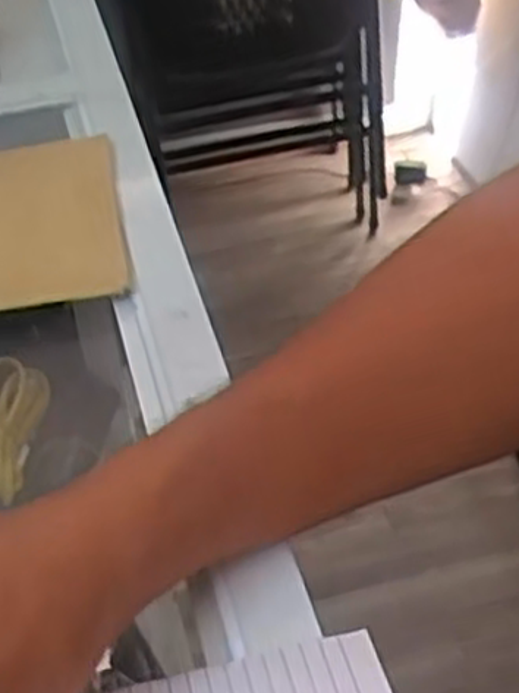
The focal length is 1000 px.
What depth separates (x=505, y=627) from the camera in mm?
1507

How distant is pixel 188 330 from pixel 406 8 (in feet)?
6.188

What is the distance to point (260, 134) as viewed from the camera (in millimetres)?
2224

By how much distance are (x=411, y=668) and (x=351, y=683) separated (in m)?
1.257

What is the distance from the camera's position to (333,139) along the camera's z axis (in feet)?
7.630

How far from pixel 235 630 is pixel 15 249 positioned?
9.00 inches

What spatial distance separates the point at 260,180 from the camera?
2.314 meters

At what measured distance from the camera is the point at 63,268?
0.459 metres

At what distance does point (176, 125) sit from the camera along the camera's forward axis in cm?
209.5

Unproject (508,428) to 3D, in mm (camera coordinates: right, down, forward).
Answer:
(90, 31, 370)

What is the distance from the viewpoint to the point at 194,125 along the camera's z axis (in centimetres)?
213.6

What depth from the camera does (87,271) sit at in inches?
18.07

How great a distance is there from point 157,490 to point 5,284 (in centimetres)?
19.1

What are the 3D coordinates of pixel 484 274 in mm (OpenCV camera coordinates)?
(78, -24, 364)

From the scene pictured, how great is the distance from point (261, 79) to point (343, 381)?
6.222 ft

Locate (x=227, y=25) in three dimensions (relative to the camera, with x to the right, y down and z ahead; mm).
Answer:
(-63, -598, 2015)

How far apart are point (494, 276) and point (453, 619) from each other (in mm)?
1256

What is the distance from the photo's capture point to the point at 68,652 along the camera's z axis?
0.268 m
